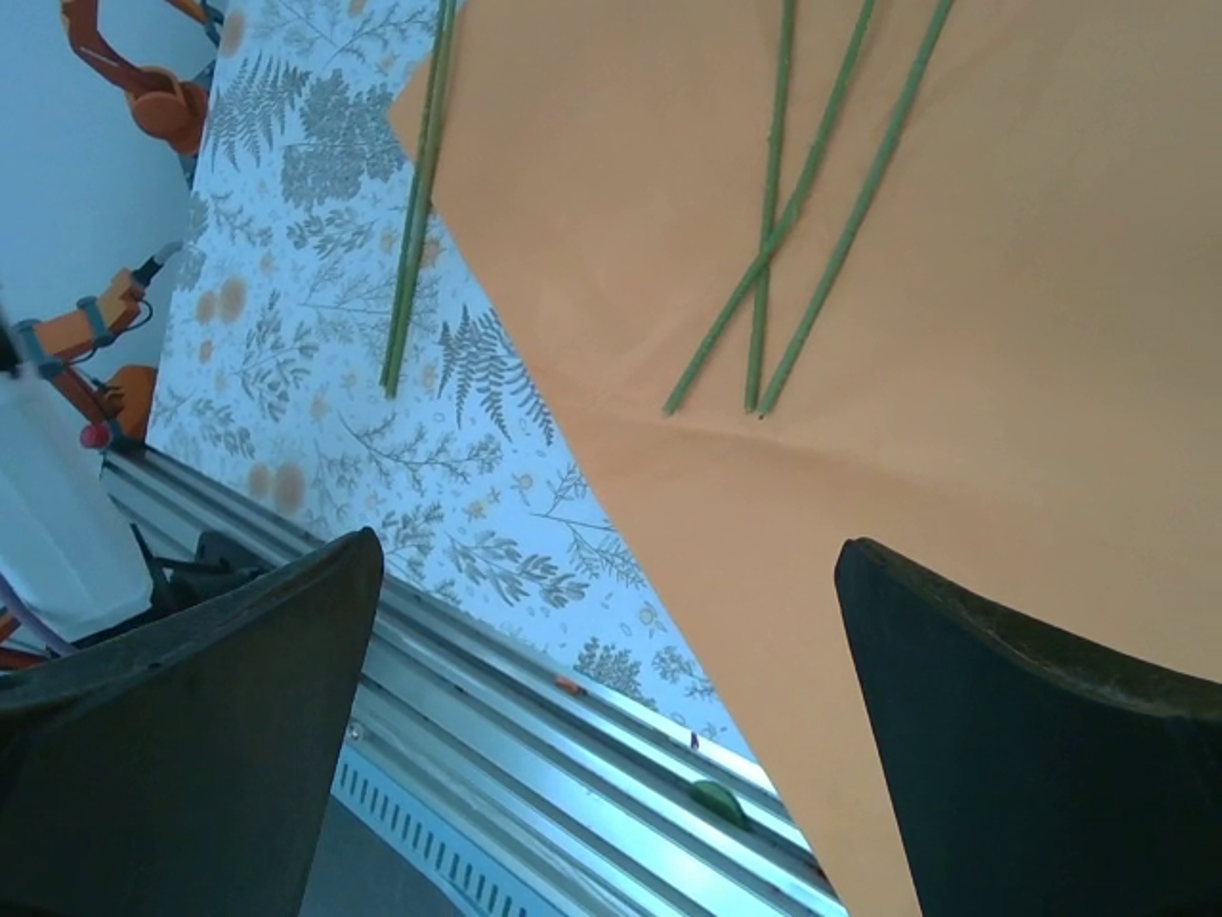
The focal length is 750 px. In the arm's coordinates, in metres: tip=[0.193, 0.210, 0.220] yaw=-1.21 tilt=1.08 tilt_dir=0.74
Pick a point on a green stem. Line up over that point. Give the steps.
Green stem: pixel (902, 109)
Where the gripper would land: (889, 541)
Gap right in the image ≈ 0.013 m
Gap up in the image ≈ 0.187 m
Image right, in the arm's axes = (cos(yaw), sin(yaw)) = (cos(-1.21), sin(-1.21)) = (0.353, -0.936)
Image up, in the arm's axes = (-sin(yaw), cos(yaw)) = (0.936, 0.353)
Move = gap right × image right + gap up × image up = 0.013 × (0.353, -0.936) + 0.187 × (0.936, 0.353) = (0.180, 0.054) m
Target = tip + move = (0.193, 0.210) + (0.180, 0.054) = (0.373, 0.264) m
Distance to move = √(0.180² + 0.054²) = 0.188 m
Lined up already (within 0.02 m)? 0.188 ≥ 0.02, so no
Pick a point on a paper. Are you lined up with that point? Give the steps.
Paper: pixel (999, 405)
Where the gripper would land: (889, 541)
Gap right in the image ≈ 0.044 m
Gap up in the image ≈ 0.055 m
Image right, in the arm's axes = (cos(yaw), sin(yaw)) = (cos(-1.21), sin(-1.21)) = (0.353, -0.936)
Image up, in the arm's axes = (-sin(yaw), cos(yaw)) = (0.936, 0.353)
Move = gap right × image right + gap up × image up = 0.044 × (0.353, -0.936) + 0.055 × (0.936, 0.353) = (0.067, -0.022) m
Target = tip + move = (0.193, 0.210) + (0.067, -0.022) = (0.260, 0.188) m
Distance to move = √(0.067² + (-0.022)²) = 0.071 m
Lined up (within 0.02 m)? 0.071 ≥ 0.02, so no
